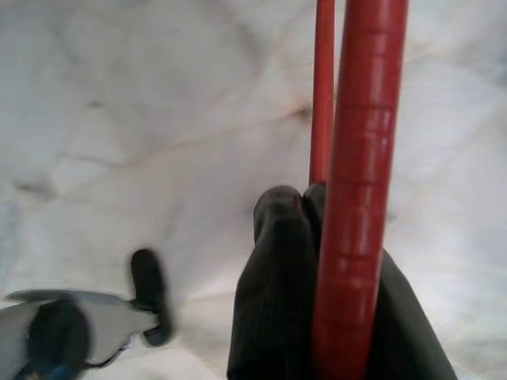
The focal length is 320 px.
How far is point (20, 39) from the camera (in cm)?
85.8
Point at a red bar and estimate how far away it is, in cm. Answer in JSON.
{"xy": [375, 23], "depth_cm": 5.8}
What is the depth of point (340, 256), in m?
0.060
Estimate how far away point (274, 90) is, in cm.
61.8
